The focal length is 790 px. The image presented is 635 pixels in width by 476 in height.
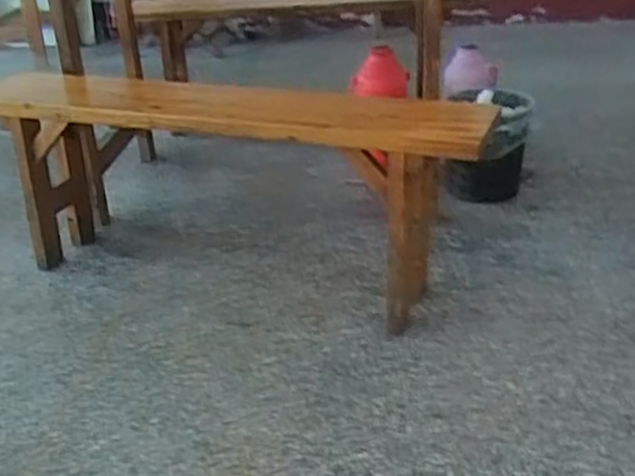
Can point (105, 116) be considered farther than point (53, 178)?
No

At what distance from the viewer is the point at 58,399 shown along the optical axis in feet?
4.846

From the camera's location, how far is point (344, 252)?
1.995 metres

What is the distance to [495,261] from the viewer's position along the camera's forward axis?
1.916m

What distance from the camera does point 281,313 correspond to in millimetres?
1739

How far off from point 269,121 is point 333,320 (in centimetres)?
45.1

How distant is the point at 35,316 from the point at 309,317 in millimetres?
623

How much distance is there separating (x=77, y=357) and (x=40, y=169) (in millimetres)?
530

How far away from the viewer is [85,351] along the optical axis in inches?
64.16

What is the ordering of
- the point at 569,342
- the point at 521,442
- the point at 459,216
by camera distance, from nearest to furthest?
the point at 521,442, the point at 569,342, the point at 459,216

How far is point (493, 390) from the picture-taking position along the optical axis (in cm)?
149.4

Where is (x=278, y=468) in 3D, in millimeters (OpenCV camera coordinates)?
(-66, 385, 1312)

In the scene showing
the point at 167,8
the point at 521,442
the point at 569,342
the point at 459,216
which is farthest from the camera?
the point at 167,8

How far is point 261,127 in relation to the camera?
1.582m

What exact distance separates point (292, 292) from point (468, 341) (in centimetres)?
42.3

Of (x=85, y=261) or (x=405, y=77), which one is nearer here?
(x=85, y=261)

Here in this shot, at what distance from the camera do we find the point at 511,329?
1.656 metres

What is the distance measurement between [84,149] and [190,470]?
0.971 metres

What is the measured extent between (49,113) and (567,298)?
1192 mm

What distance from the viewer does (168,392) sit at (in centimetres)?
150.6

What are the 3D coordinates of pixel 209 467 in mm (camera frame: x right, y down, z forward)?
(-182, 387, 1318)

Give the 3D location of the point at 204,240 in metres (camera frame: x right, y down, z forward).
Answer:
(-0.297, 0.007, 2.058)
